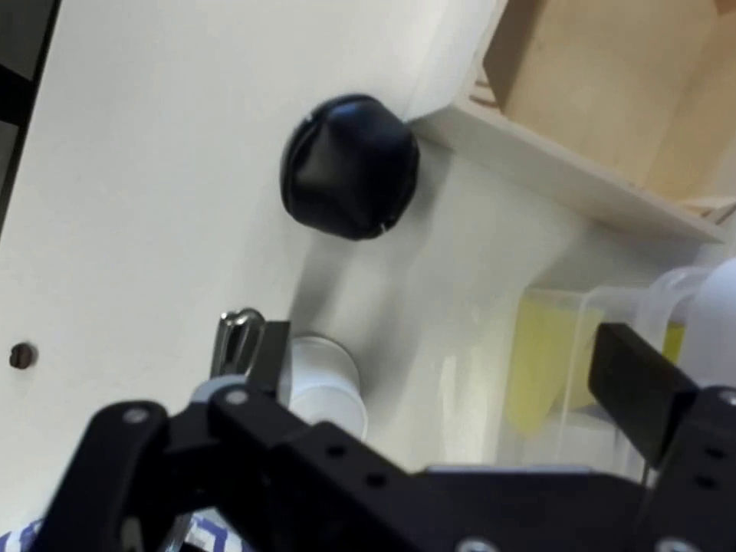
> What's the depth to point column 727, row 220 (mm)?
242 mm
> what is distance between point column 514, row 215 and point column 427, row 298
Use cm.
5.9 cm
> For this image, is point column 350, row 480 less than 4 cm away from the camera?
no
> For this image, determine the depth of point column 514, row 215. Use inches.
11.1 in
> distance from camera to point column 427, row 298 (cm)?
27.6 cm
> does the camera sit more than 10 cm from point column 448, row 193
yes
